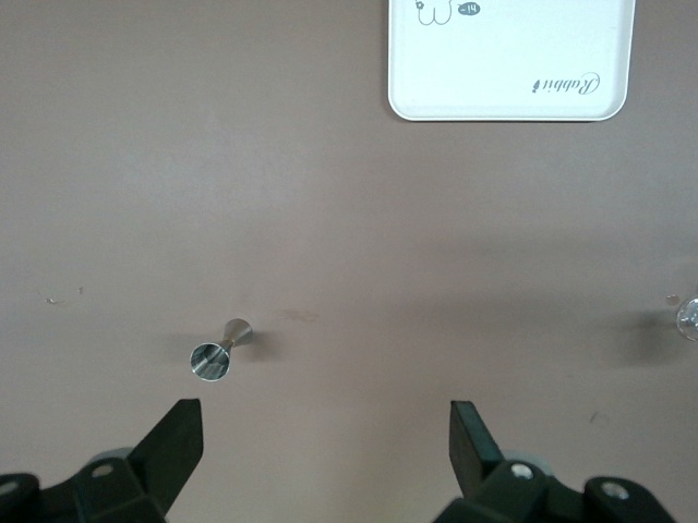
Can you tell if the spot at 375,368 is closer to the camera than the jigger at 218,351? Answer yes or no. No.
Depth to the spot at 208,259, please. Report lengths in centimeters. 59.2 centimeters.
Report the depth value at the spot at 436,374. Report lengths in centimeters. 61.3 centimeters.
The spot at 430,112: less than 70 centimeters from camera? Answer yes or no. Yes.
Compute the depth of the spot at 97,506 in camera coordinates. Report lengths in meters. 0.090 meters.
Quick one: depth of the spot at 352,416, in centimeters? 62.4 centimeters.
